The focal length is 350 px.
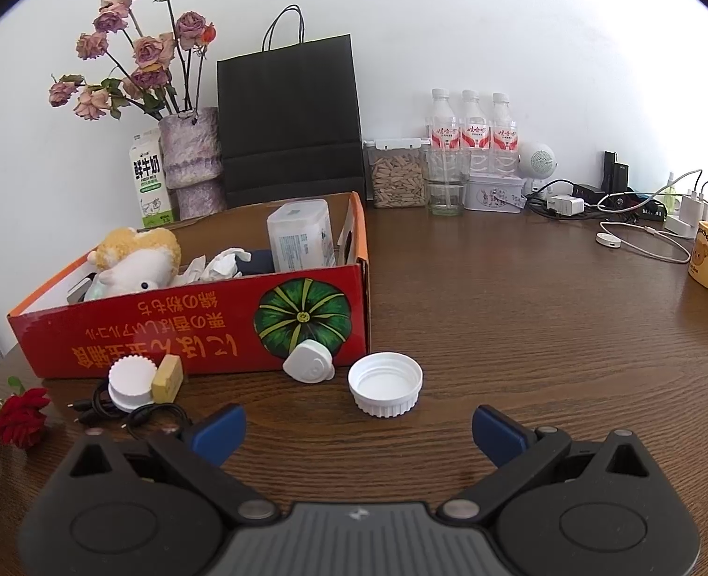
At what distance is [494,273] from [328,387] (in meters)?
0.217

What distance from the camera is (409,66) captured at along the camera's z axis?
581 millimetres

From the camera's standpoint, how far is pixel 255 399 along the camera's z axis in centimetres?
19.9

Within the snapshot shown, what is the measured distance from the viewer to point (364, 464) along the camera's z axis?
15.2 centimetres

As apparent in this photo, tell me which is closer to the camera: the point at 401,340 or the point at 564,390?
the point at 564,390

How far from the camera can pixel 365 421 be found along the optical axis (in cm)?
17.8

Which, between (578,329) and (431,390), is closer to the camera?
(431,390)

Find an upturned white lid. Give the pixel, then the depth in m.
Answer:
(386, 385), 0.185 m

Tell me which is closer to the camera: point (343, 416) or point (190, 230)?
point (343, 416)

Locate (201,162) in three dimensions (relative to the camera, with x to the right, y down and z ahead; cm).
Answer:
(-28.2, -23.9, 57.7)

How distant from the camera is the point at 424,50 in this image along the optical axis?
56.4 cm

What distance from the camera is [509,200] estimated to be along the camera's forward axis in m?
0.548

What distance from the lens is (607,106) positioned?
55.6 cm

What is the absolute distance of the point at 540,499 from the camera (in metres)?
0.049

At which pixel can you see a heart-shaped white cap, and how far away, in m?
(308, 364), 0.201 m

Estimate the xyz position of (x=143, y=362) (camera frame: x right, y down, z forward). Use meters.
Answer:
(-0.144, 0.047, 0.204)

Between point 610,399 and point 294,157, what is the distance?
0.566 meters

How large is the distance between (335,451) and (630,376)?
202 mm

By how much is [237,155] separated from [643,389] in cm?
64.7
